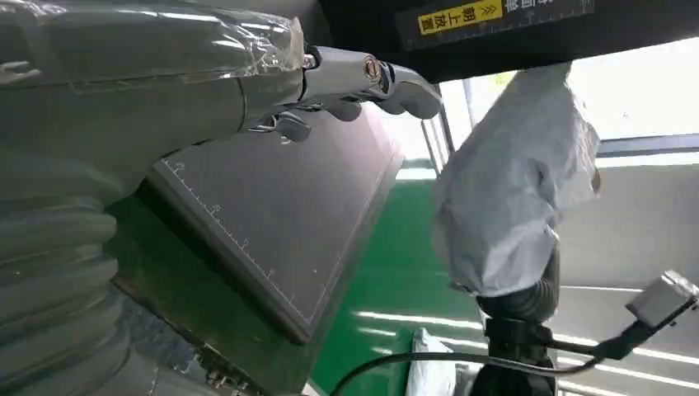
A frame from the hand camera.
Can you tell how far pixel (576, 310) is from the camera? Use centimeters.
305 cm.

Report the depth difference of pixel (473, 44) with respect to pixel (180, 325). Use centimeters.
8 cm.

What is the distance between the camera and pixel (206, 277)? Use centimeters.
33 cm.

Work out how far pixel (464, 35) is from the camera's viewpoint. Use centimeters.
39 cm.

So which is further, pixel (326, 197) or pixel (563, 313)?
Pixel (563, 313).

how far is it pixel (464, 35) to pixel (206, 277)
Use centimeters.
37 cm.

